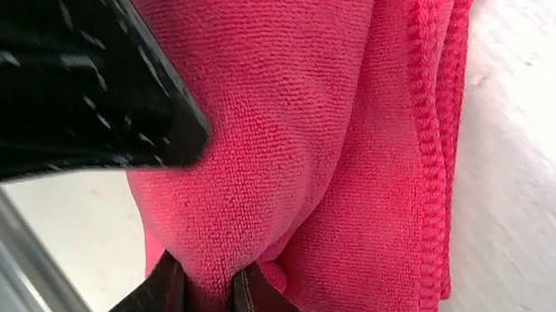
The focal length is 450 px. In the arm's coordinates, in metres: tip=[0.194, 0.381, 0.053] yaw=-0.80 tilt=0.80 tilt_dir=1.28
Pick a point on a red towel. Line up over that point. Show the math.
Red towel: pixel (314, 37)
Where the gripper would land: (258, 227)
Gap right in the picture ≈ 0.035 m
Gap up in the picture ≈ 0.065 m
Picture right, in the arm's axes = (cos(yaw), sin(yaw)) = (cos(-0.80), sin(-0.80)) = (0.697, -0.717)
Picture up, in the arm's axes = (-sin(yaw), cos(yaw)) = (0.717, 0.697)
Move = gap right × picture right + gap up × picture up = 0.035 × (0.697, -0.717) + 0.065 × (0.717, 0.697) = (0.071, 0.020) m
Goal = tip + move = (0.194, 0.381) + (0.071, 0.020) = (0.265, 0.401) m
Length of the move = √(0.071² + 0.020²) = 0.074 m
Lined up to begin with (within 0.02 m)? 0.074 ≥ 0.02, so no
